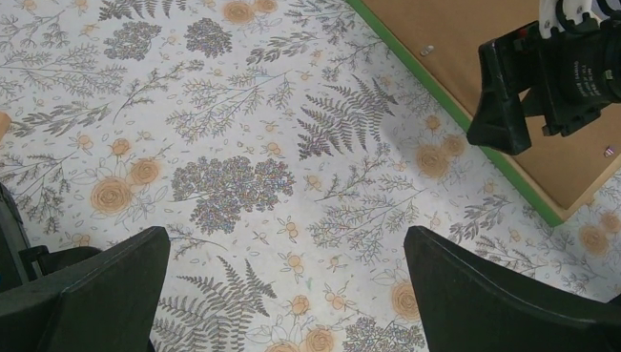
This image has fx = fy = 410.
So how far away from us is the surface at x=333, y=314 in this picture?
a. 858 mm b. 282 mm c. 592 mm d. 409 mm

d.

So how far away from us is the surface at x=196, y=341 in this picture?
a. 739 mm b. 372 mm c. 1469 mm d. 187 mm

b.

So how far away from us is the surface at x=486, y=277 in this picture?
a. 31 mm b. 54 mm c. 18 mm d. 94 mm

d.

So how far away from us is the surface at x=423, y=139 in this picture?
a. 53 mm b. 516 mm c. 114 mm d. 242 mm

b.

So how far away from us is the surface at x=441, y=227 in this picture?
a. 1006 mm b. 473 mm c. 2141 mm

b.

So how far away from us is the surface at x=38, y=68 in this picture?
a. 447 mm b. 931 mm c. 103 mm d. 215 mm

a.

